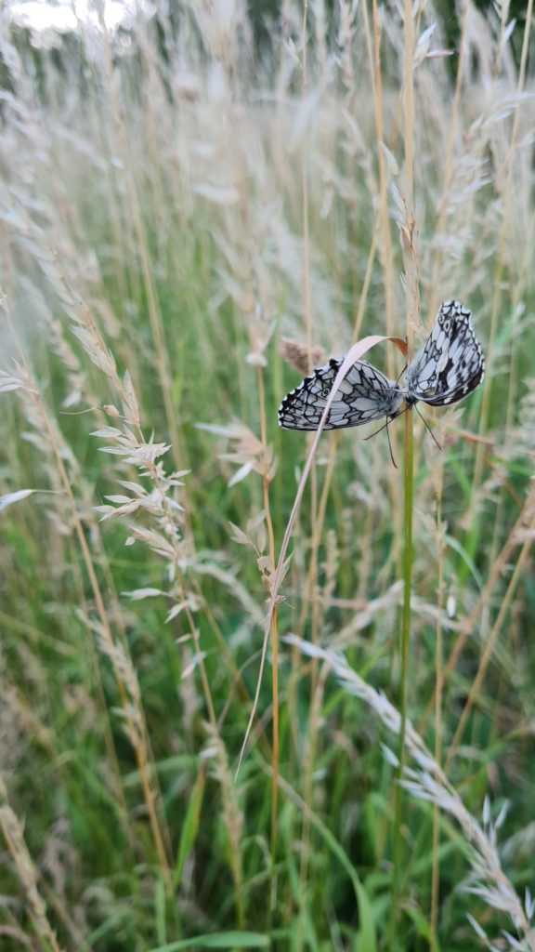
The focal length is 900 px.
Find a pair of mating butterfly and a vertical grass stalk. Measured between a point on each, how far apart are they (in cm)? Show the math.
Pair of mating butterfly: pixel (384, 394), depth ≈ 23.2 cm
Vertical grass stalk: pixel (404, 660), depth ≈ 25.2 cm
Gap in the image plane ≈ 7.3 cm
Depth gap = 25.2 - 23.2 = 2.0 cm
Straight-line distance = √(gap in the image plane² + depth gap²) = √(7.3² + 2.0²) = 7.6 cm
